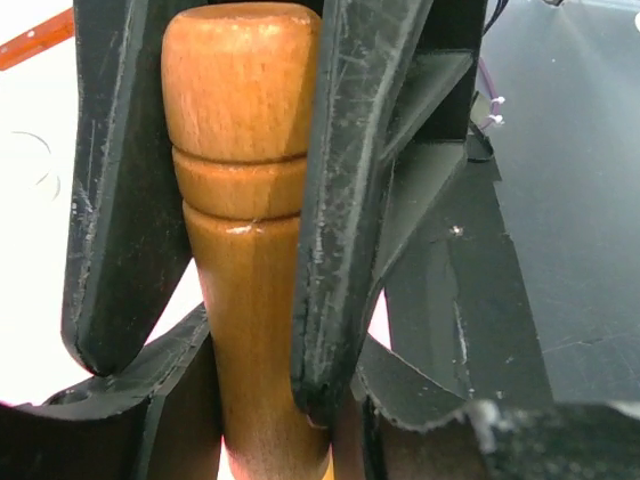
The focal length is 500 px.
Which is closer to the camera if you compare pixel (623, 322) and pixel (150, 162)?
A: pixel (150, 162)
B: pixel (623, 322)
A
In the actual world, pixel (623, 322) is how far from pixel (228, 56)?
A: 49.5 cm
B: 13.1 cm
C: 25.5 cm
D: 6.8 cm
A
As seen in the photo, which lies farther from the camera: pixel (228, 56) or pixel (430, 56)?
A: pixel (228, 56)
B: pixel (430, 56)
B
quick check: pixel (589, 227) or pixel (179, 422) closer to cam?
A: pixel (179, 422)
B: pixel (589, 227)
A
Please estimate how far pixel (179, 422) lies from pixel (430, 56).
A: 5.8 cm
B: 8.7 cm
B
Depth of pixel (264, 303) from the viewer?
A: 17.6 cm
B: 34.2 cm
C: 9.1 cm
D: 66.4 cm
C
